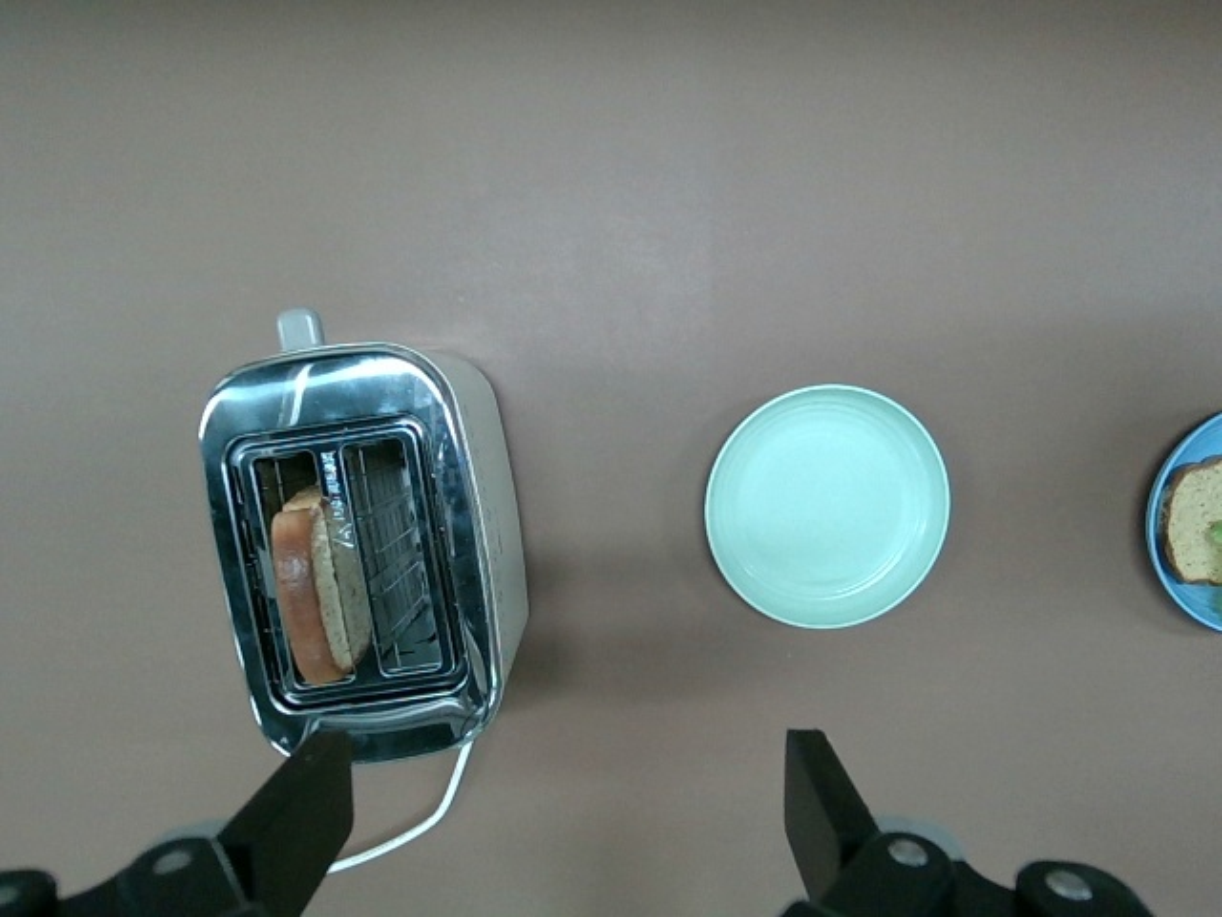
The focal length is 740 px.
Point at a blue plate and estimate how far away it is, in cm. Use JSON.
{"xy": [1190, 600], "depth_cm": 61.1}
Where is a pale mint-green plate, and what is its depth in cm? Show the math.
Pixel: (829, 488)
Opposite edges: (705, 507), (948, 507)
Apparent size = 948 - 705 = 243 px
True size ~ 19.6 cm
Depth = focal length * true size / apparent size = 740 * 19.6 / 243 = 59.7 cm
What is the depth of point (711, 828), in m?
0.642
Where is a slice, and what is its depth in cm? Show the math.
Pixel: (1194, 491)
Opposite edges: (1193, 465), (1193, 583)
Apparent size = 583 - 465 = 118 px
True size ~ 9.9 cm
Depth = focal length * true size / apparent size = 740 * 9.9 / 118 = 62.1 cm
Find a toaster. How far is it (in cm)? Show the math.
Pixel: (388, 428)
Opposite edges: (335, 347), (406, 756)
Apparent size = sqrt((406 - 335)**2 + (756 - 347)**2) = 415 px
True size ~ 24.4 cm
Depth = focal length * true size / apparent size = 740 * 24.4 / 415 = 43.5 cm
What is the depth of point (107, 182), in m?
0.573
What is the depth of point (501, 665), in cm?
45.0
